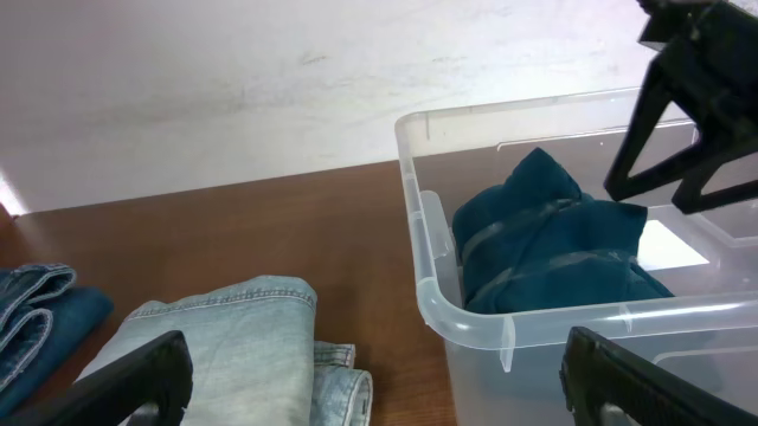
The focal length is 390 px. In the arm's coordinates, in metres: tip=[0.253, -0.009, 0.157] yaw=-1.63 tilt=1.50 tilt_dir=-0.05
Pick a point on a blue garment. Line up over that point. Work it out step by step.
Blue garment: at (51, 312)
Spot straight below the gripper: below the picture
Gap right in the picture ≈ -0.276 m
Gap up in the picture ≈ 0.155 m
Picture right, in the arm's axes = (cos(yaw), sin(yaw)) = (cos(-1.63), sin(-1.63)) = (-0.059, -0.998)
Picture up, in the arm's axes = (-sin(yaw), cos(yaw)) = (0.998, -0.059)
Move = gap right · picture right + gap up · picture up = -0.276 · (-0.059, -0.998) + 0.155 · (0.998, -0.059) = (0.171, 0.266) m
New position = tip + move = (0.253, -0.009) + (0.171, 0.266) = (0.424, 0.257) m
Length of the move = √(0.171² + 0.266²) = 0.316 m
Lined up before the move (within 0.02 m)? 0.316 ≥ 0.02, so no
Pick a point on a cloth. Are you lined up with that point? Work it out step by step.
Cloth: at (546, 240)
Spot straight below the gripper: below the picture
Gap right in the picture ≈ 0.109 m
Gap up in the picture ≈ 0.165 m
Picture right, in the arm's axes = (cos(yaw), sin(yaw)) = (cos(-1.63), sin(-1.63)) = (-0.059, -0.998)
Picture up, in the arm's axes = (-sin(yaw), cos(yaw)) = (0.998, -0.059)
Move = gap right · picture right + gap up · picture up = 0.109 · (-0.059, -0.998) + 0.165 · (0.998, -0.059) = (0.158, -0.119) m
New position = tip + move = (0.253, -0.009) + (0.158, -0.119) = (0.411, -0.128) m
Length of the move = √(0.158² + (-0.119)²) = 0.198 m
Lined up (within 0.02 m)? 0.198 ≥ 0.02, so no
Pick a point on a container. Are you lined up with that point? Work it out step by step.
Container: at (464, 146)
Spot straight below the gripper: below the picture
Gap right in the picture ≈ 0.072 m
Gap up in the picture ≈ 0.278 m
Picture right, in the arm's axes = (cos(yaw), sin(yaw)) = (cos(-1.63), sin(-1.63)) = (-0.059, -0.998)
Picture up, in the arm's axes = (-sin(yaw), cos(yaw)) = (0.998, -0.059)
Move = gap right · picture right + gap up · picture up = 0.072 · (-0.059, -0.998) + 0.278 · (0.998, -0.059) = (0.273, -0.088) m
New position = tip + move = (0.253, -0.009) + (0.273, -0.088) = (0.526, -0.097) m
Length of the move = √(0.273² + (-0.088)²) = 0.287 m
Lined up (within 0.02 m)? 0.287 ≥ 0.02, so no
